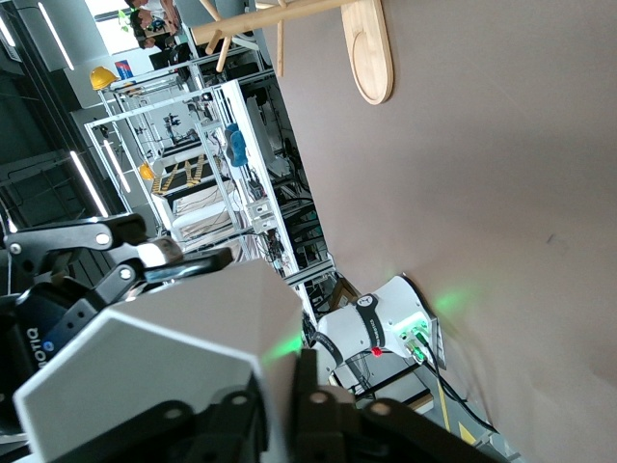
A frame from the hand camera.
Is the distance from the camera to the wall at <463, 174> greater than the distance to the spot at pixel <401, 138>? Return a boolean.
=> False
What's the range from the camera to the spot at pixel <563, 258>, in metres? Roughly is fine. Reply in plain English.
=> From the lens, the spot at pixel <563, 258> is about 0.46 metres away.
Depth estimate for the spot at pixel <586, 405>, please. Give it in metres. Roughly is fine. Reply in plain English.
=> The spot at pixel <586, 405> lies at roughly 0.51 metres from the camera.
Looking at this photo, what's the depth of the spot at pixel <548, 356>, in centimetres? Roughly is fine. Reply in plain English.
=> From the viewpoint of this photo, the spot at pixel <548, 356> is 55 centimetres away.
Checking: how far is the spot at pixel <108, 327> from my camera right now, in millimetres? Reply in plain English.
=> Relative to the camera, the spot at pixel <108, 327> sits at a depth of 138 millimetres.
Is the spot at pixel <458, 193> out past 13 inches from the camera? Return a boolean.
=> True
